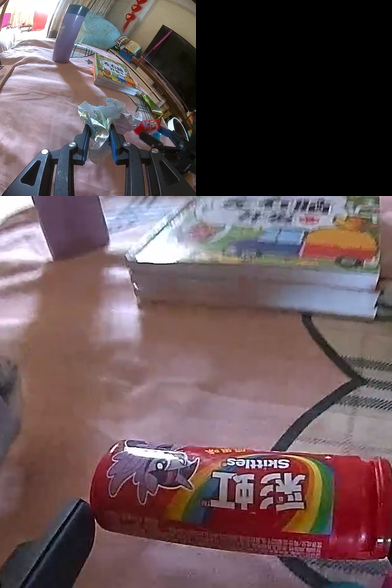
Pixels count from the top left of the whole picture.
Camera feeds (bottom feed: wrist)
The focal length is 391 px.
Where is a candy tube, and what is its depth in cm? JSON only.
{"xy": [247, 499], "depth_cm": 10.1}
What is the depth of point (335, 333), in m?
0.205
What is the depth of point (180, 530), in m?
0.103
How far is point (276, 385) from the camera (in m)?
0.186
